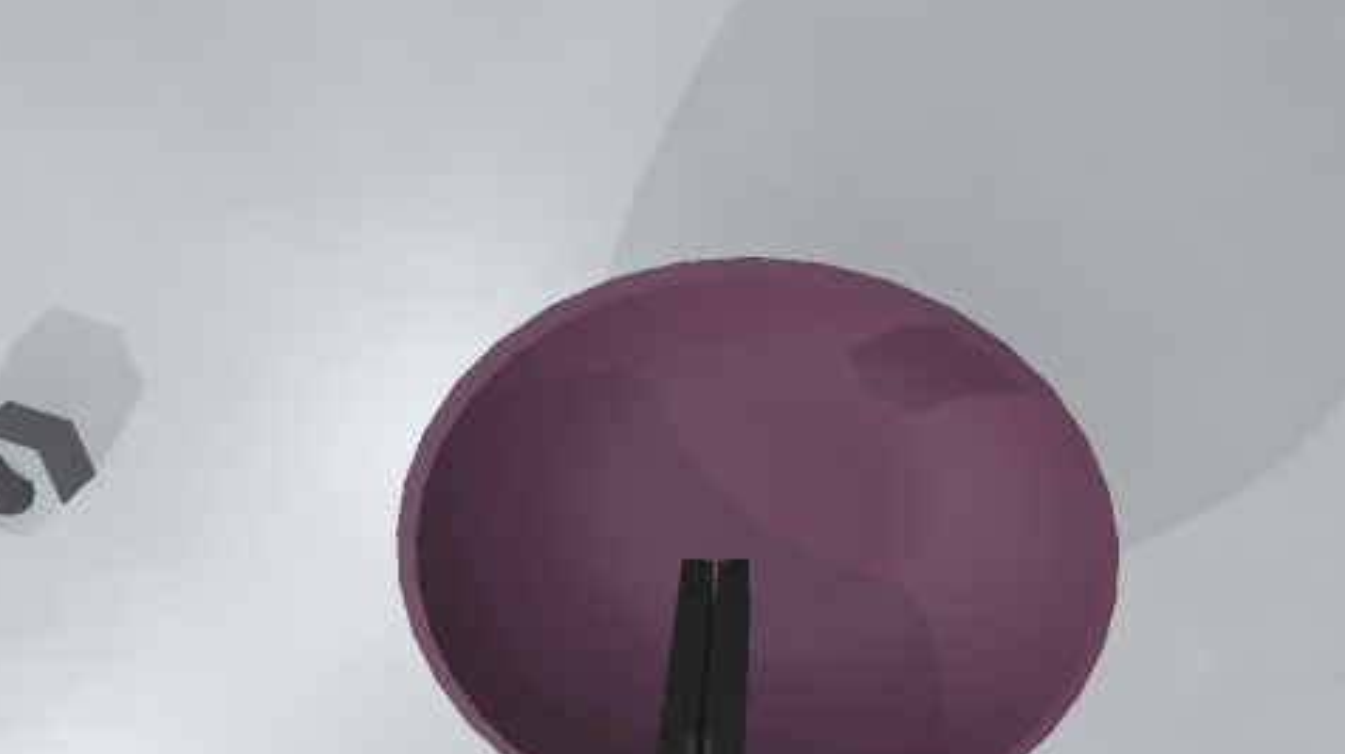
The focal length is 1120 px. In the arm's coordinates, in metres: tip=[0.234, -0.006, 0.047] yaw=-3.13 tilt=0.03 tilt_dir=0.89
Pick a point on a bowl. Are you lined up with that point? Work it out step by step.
Bowl: pixel (801, 467)
Spot straight below the gripper: (724, 525)
Error right in the image ≈ 0.013 m
Error up in the image ≈ 0.013 m
Image right, in the arm's axes = (cos(yaw), sin(yaw)) = (cos(-3.13), sin(-3.13)) = (-1.000, -0.012)
Image up, in the arm's axes = (-sin(yaw), cos(yaw)) = (0.012, -1.000)
Move = error right · image right + error up · image up = 0.013 · (-1.000, -0.012) + 0.013 · (0.012, -1.000) = (-0.013, -0.013) m
New position = tip + move = (0.234, -0.006) + (-0.013, -0.013) = (0.221, -0.019) m
Distance to move = √((-0.013)² + (-0.013)²) = 0.018 m
Lined up (within 0.02 m)? 0.018 < 0.02, so yes
